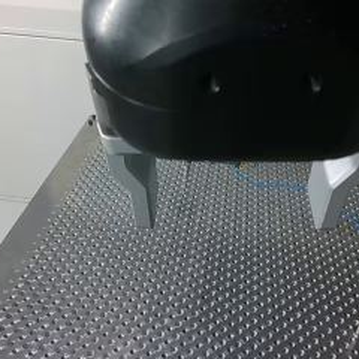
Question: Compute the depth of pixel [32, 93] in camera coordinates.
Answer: 64.7in

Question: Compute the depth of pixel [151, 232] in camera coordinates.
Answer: 29.6in

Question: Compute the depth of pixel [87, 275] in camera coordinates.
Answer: 26.3in

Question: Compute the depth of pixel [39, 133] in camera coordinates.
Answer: 68.4in

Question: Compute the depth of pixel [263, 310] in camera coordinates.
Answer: 24.5in

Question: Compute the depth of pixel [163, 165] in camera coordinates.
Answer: 36.5in

